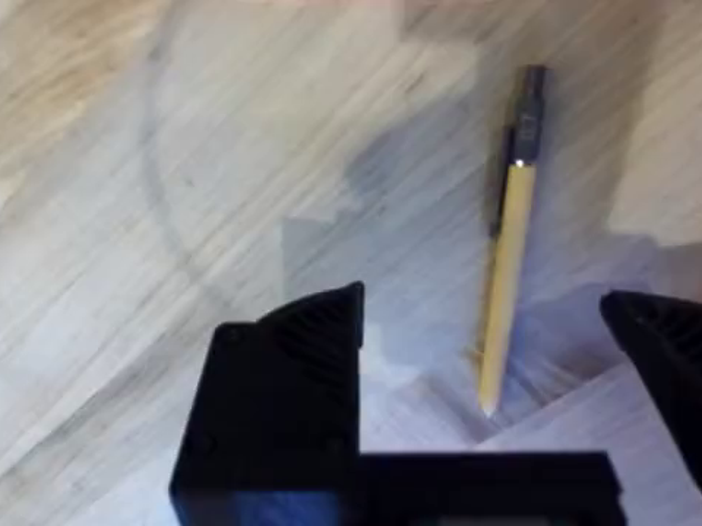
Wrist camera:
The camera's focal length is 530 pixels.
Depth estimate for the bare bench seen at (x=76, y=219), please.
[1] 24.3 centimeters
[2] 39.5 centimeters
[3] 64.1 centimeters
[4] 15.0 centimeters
[1] 24.3 centimeters
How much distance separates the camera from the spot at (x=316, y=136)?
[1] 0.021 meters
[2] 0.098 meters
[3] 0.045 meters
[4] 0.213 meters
[4] 0.213 meters
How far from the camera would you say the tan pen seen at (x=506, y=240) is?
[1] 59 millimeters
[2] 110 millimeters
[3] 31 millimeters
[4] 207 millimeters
[4] 207 millimeters
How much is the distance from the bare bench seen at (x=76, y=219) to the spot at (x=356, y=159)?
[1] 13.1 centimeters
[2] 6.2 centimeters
[1] 13.1 centimeters
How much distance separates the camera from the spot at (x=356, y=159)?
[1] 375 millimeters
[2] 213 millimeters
[2] 213 millimeters
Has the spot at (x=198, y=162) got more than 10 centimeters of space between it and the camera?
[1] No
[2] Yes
[2] Yes
